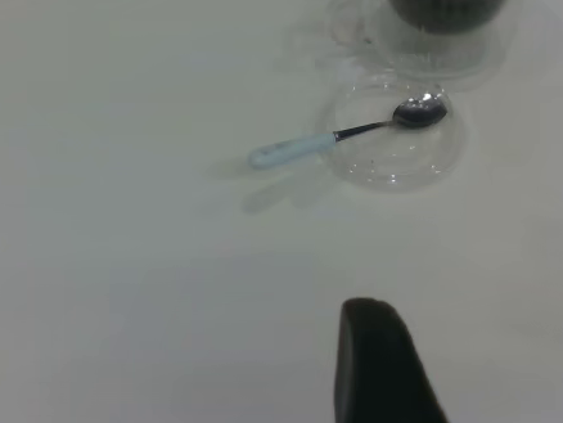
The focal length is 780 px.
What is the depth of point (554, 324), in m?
0.407
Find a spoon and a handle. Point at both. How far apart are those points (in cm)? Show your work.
Spoon: pixel (420, 112), depth: about 49.8 cm
Handle: pixel (275, 154), depth: about 47.9 cm
Offset in the image plane: about 9.7 cm
Depth offset = 49.8 - 47.9 = 1.9 cm
Distance = sqrt(offset in the image plane^2 + depth offset^2) = sqrt(9.7^2 + 1.9^2) = 9.9 cm
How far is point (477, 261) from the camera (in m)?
0.433
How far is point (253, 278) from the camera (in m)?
0.437
